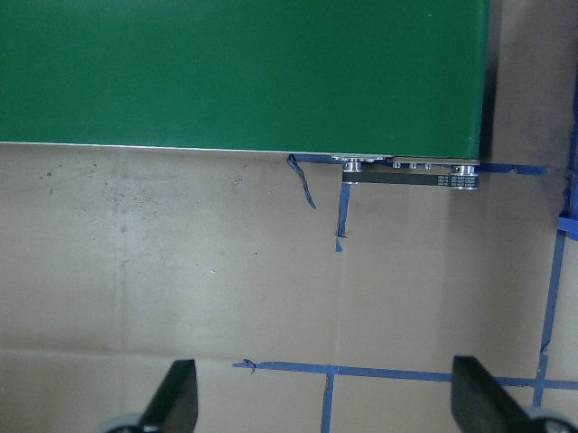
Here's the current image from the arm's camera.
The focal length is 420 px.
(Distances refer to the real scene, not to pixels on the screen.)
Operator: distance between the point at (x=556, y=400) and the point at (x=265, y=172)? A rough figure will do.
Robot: A string stretched from the point at (x=556, y=400) to the point at (x=265, y=172) would measure 0.42 m.
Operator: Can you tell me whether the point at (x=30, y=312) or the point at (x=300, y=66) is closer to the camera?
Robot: Weighing the point at (x=30, y=312) against the point at (x=300, y=66) for camera distance, the nearer is the point at (x=300, y=66).
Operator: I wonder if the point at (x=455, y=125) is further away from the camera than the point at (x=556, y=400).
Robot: Nope.
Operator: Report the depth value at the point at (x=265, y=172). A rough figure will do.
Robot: The range from the camera to the point at (x=265, y=172) is 0.46 m.
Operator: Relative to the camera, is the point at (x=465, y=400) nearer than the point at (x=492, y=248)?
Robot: Yep.
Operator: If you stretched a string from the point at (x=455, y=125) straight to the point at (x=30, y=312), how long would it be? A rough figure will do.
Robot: The actual distance between the point at (x=455, y=125) and the point at (x=30, y=312) is close to 0.50 m.
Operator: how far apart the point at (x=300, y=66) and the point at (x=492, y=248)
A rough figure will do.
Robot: The point at (x=300, y=66) and the point at (x=492, y=248) are 0.28 m apart.
